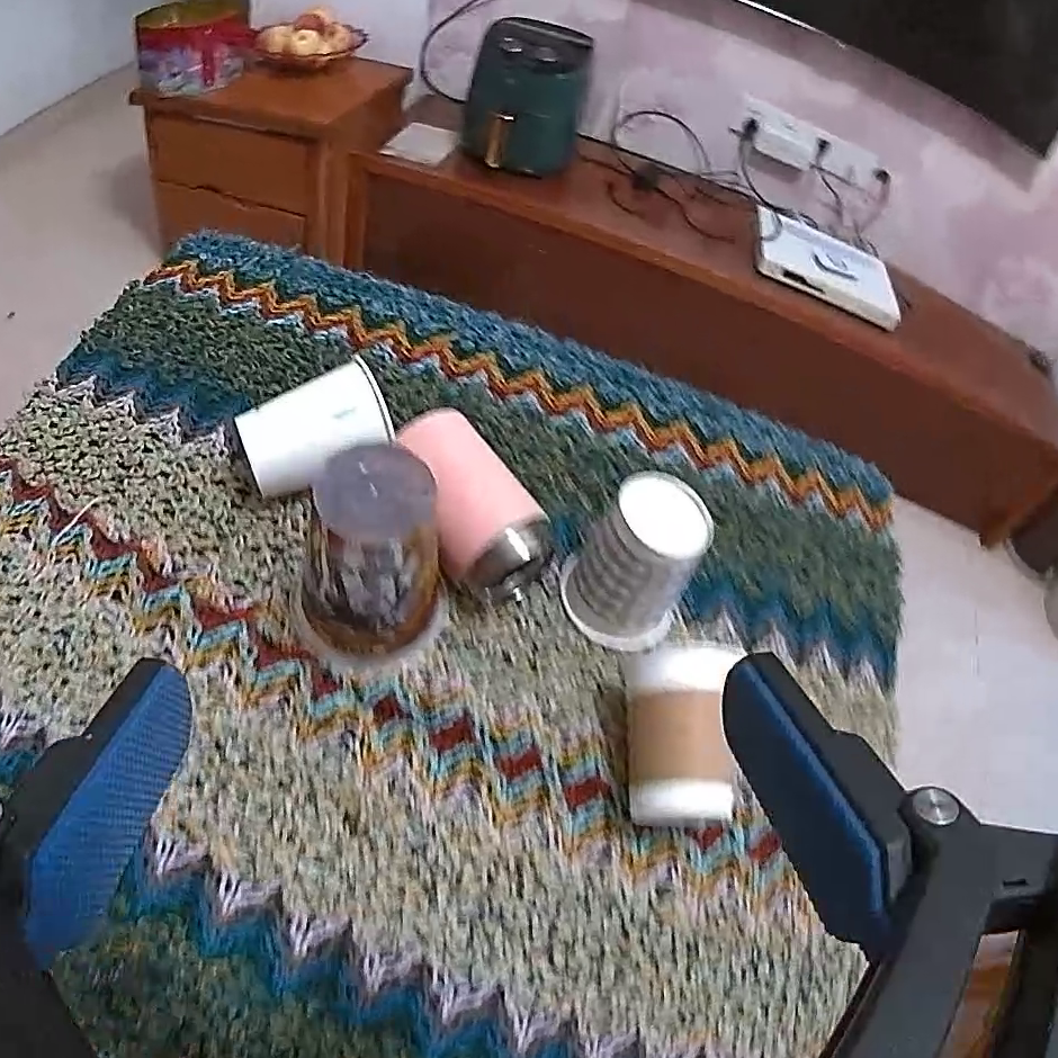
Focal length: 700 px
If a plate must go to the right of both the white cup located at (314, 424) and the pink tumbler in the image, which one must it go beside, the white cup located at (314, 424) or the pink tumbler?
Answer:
the pink tumbler
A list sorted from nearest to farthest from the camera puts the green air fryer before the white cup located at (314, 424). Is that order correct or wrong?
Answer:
wrong
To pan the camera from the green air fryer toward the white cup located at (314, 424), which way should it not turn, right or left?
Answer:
right
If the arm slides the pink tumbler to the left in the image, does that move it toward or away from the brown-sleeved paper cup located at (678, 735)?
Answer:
away from
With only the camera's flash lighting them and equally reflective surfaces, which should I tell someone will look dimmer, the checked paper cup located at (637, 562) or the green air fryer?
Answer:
the green air fryer
